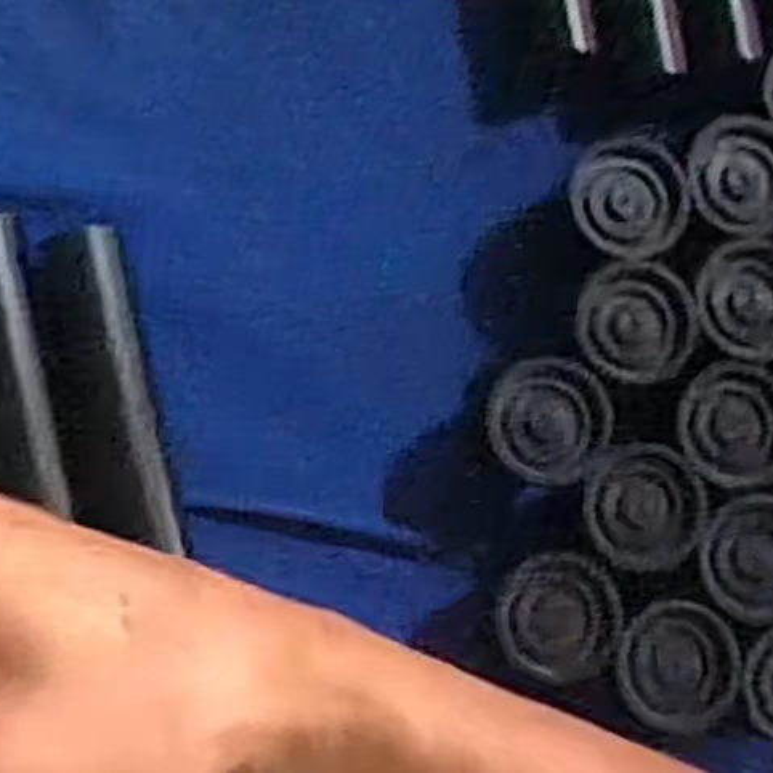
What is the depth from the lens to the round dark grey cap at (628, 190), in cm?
32.9
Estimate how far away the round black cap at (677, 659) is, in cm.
31.5
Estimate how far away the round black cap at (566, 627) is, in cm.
31.6
